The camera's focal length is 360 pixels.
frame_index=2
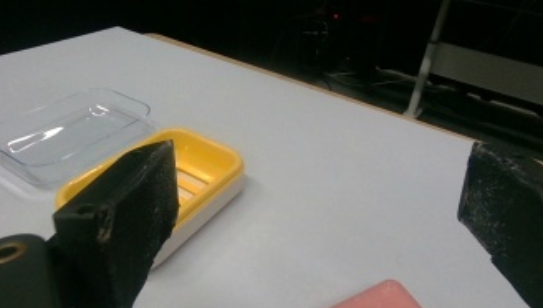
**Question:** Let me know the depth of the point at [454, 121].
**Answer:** 70.1 inches

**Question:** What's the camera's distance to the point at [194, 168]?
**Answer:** 13.2 inches

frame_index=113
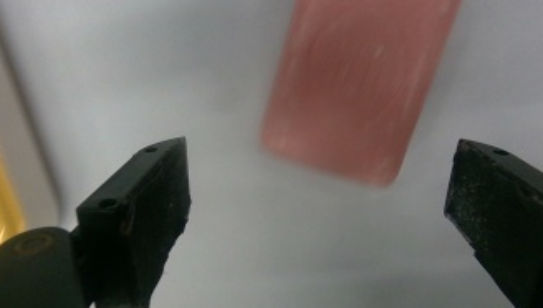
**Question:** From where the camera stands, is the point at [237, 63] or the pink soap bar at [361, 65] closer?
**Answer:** The pink soap bar at [361, 65]

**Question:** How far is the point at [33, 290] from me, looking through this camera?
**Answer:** 2.1 inches

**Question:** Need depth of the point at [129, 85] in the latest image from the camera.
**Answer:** 6.4 inches

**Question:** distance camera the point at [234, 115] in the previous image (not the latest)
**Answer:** 17.3 inches

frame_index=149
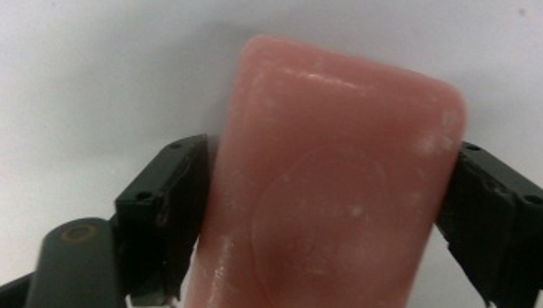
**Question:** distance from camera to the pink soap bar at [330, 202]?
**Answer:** 2.8 inches

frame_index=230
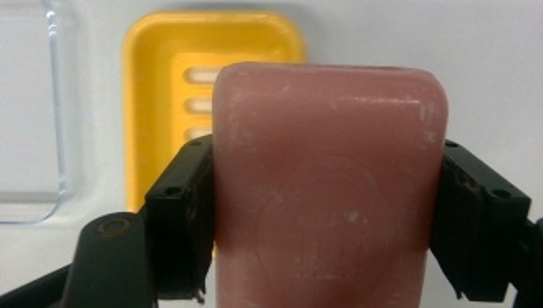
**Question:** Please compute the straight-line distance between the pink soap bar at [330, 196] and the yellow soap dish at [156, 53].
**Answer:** 6.3 inches

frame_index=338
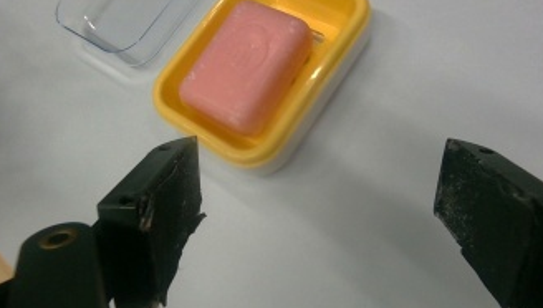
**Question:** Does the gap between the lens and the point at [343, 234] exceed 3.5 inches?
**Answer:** Yep

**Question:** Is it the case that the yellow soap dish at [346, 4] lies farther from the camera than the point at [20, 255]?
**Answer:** Yep

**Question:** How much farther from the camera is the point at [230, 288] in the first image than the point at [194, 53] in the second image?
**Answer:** 3.8 inches

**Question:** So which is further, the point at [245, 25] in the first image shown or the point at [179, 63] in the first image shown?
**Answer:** The point at [245, 25] in the first image shown

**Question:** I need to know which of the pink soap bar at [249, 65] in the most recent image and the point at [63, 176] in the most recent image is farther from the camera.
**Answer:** The point at [63, 176] in the most recent image

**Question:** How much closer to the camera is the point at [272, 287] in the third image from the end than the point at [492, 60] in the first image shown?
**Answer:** 62.1 inches

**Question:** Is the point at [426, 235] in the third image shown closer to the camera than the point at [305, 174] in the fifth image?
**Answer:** Yep

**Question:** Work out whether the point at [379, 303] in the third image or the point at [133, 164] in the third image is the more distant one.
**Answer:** The point at [133, 164] in the third image

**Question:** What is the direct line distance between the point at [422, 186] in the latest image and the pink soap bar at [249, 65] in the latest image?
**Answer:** 4.7 inches

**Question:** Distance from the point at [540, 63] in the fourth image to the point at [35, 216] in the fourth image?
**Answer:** 12.9 inches

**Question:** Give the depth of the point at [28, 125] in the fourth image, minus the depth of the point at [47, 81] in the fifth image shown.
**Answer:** -2.9 inches

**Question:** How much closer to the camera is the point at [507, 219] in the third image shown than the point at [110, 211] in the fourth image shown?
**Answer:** 6.7 inches

